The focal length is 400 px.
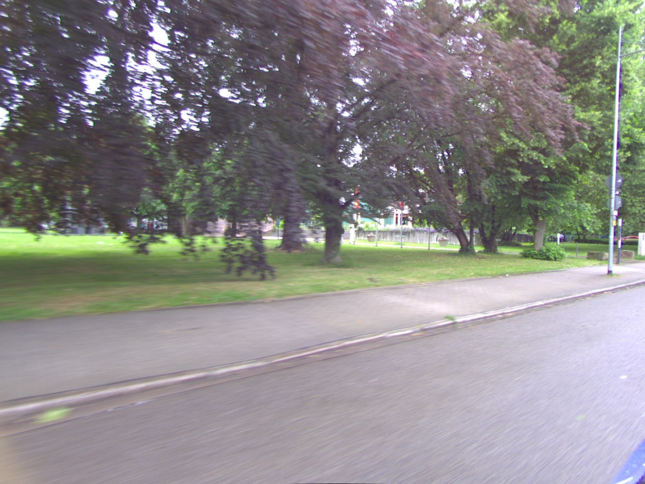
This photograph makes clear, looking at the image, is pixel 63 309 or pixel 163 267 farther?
pixel 163 267

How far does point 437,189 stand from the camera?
15212 millimetres

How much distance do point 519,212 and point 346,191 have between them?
12768 mm

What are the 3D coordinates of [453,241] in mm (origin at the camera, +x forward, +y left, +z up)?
(44756, -14880, 49)

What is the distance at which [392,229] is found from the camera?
50.8 meters

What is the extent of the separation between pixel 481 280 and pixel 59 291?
36.2 feet

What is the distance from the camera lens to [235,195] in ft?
30.0

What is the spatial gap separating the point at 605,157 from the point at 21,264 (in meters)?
23.8

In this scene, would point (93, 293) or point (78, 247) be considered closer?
point (93, 293)

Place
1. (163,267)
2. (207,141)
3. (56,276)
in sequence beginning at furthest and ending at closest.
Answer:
(163,267), (56,276), (207,141)

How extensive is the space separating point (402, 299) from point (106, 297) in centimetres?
588

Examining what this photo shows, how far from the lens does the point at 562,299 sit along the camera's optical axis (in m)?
10.1

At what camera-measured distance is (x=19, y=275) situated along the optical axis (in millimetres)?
9809

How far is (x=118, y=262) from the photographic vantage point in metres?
13.1

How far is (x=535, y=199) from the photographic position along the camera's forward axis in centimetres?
2032

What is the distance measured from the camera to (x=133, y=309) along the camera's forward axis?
6.70 metres

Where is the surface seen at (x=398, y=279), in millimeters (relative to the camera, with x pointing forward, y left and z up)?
(11195, -2141, -1011)

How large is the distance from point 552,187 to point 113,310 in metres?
22.0

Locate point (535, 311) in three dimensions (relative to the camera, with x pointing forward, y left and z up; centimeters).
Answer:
(850, -462, -146)

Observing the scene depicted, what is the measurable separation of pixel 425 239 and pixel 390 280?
38.0 m

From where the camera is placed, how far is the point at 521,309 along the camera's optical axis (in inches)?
345

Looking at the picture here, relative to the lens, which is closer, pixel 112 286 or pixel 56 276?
pixel 112 286

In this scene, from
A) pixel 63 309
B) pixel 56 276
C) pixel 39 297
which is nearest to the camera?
pixel 63 309
